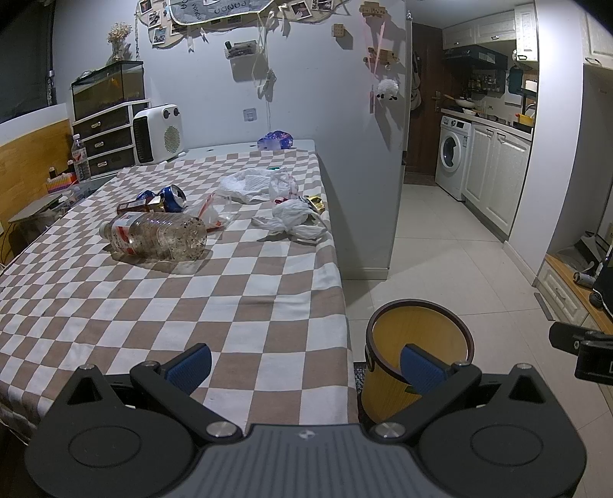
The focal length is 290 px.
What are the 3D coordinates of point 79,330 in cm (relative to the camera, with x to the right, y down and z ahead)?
(-27.9, 6.2, 26.7)

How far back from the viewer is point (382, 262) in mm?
1541

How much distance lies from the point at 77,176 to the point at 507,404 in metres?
1.466

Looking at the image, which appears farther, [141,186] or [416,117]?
[416,117]

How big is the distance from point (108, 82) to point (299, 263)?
120.0cm

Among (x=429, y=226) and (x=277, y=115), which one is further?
(x=429, y=226)

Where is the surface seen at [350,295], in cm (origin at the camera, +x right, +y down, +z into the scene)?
(23.0, 8.2, 147.5)

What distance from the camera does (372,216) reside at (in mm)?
1371

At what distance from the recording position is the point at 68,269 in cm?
37.9

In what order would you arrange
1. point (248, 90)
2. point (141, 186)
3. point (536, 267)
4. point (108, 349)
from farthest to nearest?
point (536, 267) > point (248, 90) > point (141, 186) > point (108, 349)

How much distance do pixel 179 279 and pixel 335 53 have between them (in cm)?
112.4

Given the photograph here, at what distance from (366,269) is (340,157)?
2.080 feet

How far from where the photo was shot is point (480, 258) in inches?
68.62

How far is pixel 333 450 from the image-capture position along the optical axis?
0.176 feet

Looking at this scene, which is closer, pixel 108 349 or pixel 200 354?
pixel 200 354

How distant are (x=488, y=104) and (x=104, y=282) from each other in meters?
3.617

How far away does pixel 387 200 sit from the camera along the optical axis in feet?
4.330

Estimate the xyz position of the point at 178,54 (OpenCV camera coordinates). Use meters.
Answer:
(-0.565, -0.999, 0.874)

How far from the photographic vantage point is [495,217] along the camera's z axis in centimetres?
194.6

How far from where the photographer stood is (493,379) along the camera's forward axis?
8.1 cm

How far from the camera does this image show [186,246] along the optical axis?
36.3 centimetres

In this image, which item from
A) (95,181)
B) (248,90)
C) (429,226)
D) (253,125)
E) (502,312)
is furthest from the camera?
(429,226)

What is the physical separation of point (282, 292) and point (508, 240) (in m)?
2.174
